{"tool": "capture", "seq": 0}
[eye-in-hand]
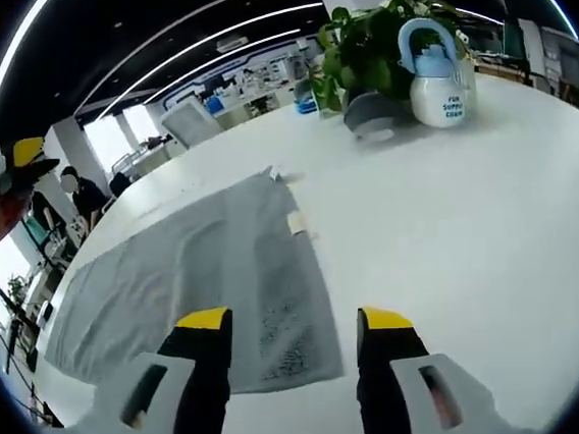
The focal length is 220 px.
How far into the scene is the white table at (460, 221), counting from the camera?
Roughly 15.8cm
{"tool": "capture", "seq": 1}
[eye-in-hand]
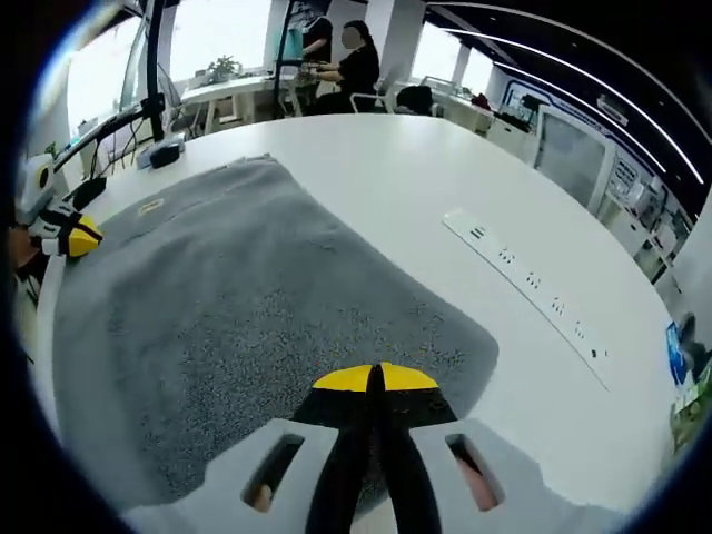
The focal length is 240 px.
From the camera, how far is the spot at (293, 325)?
Roughly 13.5cm
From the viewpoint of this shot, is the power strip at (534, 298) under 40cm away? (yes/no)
Yes
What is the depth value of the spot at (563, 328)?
Roughly 16.9cm
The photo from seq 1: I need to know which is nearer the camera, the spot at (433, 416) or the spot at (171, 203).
The spot at (433, 416)
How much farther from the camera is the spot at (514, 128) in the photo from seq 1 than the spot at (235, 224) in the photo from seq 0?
146.1cm
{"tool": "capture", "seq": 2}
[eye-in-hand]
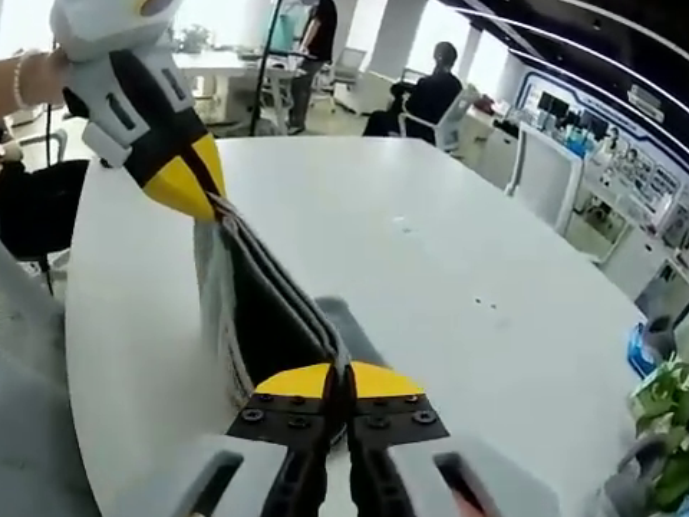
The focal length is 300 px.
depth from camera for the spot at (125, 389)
Roughly 23.3cm
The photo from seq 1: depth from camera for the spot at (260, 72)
Roughly 204.1cm
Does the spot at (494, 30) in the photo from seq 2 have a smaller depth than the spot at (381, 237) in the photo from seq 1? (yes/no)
No
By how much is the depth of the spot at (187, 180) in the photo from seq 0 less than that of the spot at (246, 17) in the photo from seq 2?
235.1cm
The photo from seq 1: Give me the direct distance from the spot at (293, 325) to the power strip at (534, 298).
Roughly 21.9cm
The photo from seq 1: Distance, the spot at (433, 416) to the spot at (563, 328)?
Roughly 20.3cm
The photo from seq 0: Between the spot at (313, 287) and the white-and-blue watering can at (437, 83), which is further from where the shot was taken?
The white-and-blue watering can at (437, 83)
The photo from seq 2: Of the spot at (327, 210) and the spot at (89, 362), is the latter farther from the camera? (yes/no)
No
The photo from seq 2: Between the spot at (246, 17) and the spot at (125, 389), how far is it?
Roughly 432.9cm
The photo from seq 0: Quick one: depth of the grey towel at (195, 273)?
Roughly 23.3cm
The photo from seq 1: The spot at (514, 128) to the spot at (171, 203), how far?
Roughly 260.6cm
